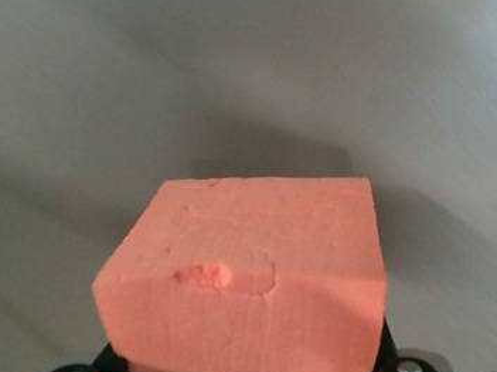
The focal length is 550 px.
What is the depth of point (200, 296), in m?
0.114
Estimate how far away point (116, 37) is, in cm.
19.9
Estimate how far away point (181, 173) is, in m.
0.204
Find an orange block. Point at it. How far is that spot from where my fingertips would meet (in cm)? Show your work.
Where the fingertips would meet: at (260, 323), depth ≈ 16.4 cm
Orange block: at (241, 294), depth ≈ 11.3 cm
Forward = object depth - fingertip depth = 11.3 - 16.4 = -5.1 cm
Right of the fingertips ≈ -0.1 cm
Down from the fingertips ≈ -2.4 cm
Distance = sqrt(forward^2 + right^2 + down^2) = sqrt((-5.1)^2 + (-0.1)^2 + (-2.4)^2) = 5.6 cm
